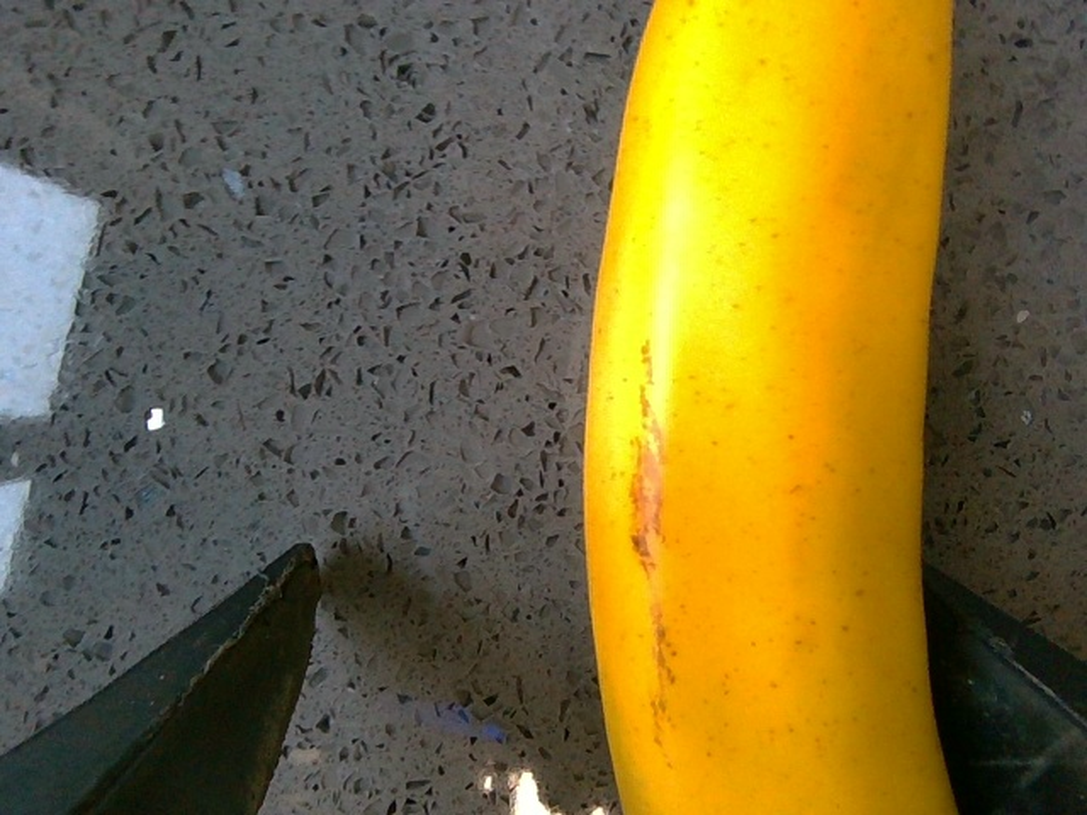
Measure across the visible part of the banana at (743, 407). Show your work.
Actual size ≈ 3.8 cm
Edges: (588, 408), (922, 406)
Size in pixels = √((922 − 588)² + (408 − 406)²) = 334 px
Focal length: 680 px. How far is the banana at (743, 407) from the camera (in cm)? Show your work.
Distance from the camera = focal length × actual size ÷ size in pixels = 680 × 3.8 ÷ 334 = 7.7 cm
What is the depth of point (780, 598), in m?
0.070
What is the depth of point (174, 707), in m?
0.066
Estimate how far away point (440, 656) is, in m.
0.103
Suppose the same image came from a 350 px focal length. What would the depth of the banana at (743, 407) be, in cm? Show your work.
Distance from the camera = focal length × actual size ÷ size in pixels = 350 × 3.8 ÷ 334 = 4.0 cm
